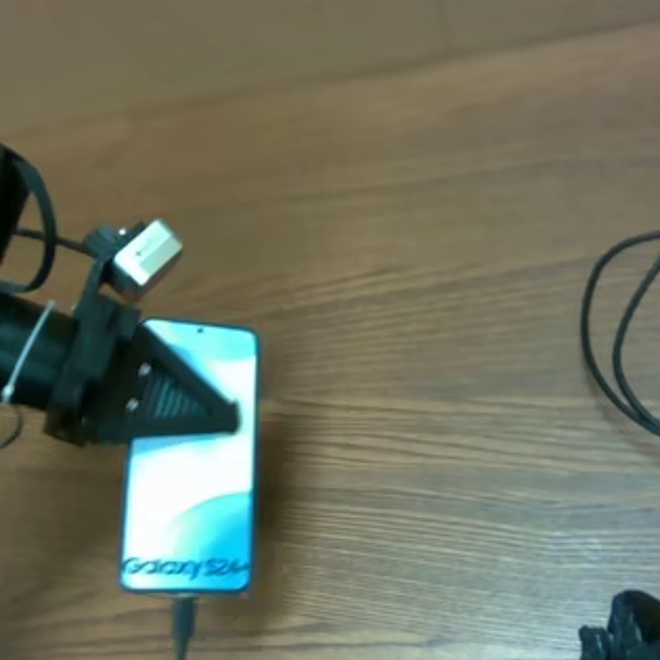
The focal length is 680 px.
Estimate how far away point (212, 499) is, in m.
0.388
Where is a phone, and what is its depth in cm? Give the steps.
Position in the image: (187, 547)
Edges: (130, 454), (256, 461)
Apparent size = sqrt((256 - 130)^2 + (461 - 454)^2) = 126 px
Real size: about 7.2 cm
Depth = focal length * real size / apparent size = 680 * 7.2 / 126 = 38.9 cm
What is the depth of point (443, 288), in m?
0.531
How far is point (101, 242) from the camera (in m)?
0.387
